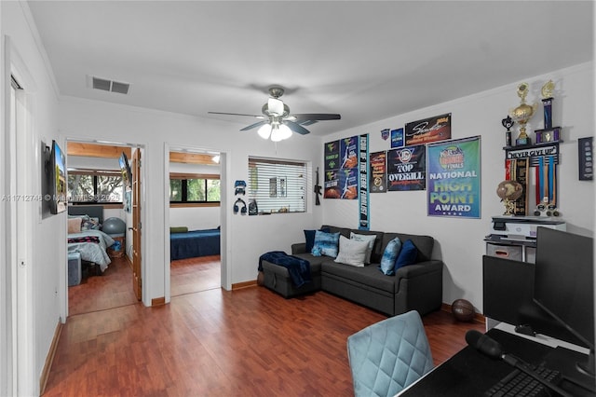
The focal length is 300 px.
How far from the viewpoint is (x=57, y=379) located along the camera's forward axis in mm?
2268

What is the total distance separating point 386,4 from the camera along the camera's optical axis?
181 cm

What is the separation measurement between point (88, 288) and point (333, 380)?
167 inches

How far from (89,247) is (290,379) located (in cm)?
467

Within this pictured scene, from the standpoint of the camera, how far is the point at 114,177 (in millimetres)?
7668

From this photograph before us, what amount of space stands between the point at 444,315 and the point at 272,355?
2133mm

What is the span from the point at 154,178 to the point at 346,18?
10.0 ft

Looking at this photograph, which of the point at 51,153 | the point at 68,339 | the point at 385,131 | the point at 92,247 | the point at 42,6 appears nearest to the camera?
the point at 42,6

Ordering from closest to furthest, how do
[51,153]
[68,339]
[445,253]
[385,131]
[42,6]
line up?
[42,6], [51,153], [68,339], [445,253], [385,131]

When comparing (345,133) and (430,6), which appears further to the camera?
(345,133)

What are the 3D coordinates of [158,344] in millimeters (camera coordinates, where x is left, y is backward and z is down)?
(1321, -2812, 1382)

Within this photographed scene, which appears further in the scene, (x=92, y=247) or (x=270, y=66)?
(x=92, y=247)

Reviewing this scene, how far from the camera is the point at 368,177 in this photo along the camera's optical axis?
4.62m

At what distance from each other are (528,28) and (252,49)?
198 centimetres

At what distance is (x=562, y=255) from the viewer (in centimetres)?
107

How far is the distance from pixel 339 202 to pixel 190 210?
4640 millimetres

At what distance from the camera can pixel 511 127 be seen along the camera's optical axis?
309 cm

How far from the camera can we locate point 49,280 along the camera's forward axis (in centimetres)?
266

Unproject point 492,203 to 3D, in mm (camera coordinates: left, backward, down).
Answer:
(-2122, -3240, 56)

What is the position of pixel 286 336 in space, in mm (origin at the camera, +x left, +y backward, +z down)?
(116, -2947, 1375)

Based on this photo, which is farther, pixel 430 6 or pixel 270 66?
pixel 270 66

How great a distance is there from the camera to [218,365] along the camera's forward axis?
8.02 feet

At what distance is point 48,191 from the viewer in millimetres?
2441
